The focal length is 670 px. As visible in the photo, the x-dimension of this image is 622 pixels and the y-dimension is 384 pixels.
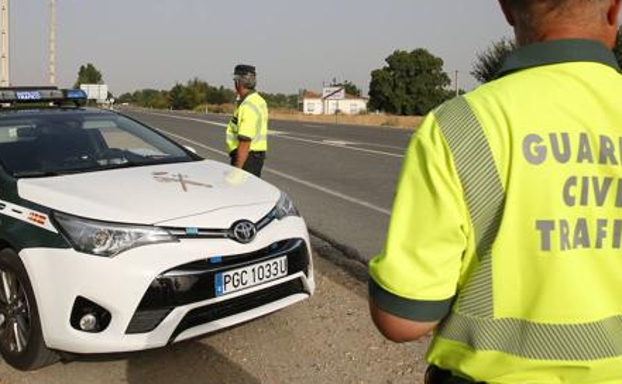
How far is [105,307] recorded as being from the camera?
3.33m

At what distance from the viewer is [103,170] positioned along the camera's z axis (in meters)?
4.32

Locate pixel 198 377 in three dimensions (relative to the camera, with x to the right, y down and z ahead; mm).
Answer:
(-614, 1006, 3611)

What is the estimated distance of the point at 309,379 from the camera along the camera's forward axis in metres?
3.60

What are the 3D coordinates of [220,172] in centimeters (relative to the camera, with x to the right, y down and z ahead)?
(-64, -13, 465)

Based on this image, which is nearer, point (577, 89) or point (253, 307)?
point (577, 89)

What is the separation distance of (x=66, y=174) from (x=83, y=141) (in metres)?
0.66

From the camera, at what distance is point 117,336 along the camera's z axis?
3.34m

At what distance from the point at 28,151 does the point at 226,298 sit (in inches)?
71.9

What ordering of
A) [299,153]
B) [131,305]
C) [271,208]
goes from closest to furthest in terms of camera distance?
[131,305]
[271,208]
[299,153]

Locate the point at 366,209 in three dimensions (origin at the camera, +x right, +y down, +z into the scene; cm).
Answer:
(69, 22, 848)

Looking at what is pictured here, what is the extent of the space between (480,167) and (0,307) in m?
3.35

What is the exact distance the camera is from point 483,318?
4.31 ft

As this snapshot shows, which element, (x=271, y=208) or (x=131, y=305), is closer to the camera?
(x=131, y=305)

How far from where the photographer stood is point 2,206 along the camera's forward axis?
12.3 feet

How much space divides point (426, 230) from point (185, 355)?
292 cm

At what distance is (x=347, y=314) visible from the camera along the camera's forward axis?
4.51 meters

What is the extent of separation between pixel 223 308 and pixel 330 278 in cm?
185

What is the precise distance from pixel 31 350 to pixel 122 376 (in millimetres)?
503

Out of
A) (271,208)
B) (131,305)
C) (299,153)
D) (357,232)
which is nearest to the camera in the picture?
(131,305)

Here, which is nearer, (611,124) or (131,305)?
(611,124)

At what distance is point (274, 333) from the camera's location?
4187 mm

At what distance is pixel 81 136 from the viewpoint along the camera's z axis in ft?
15.8
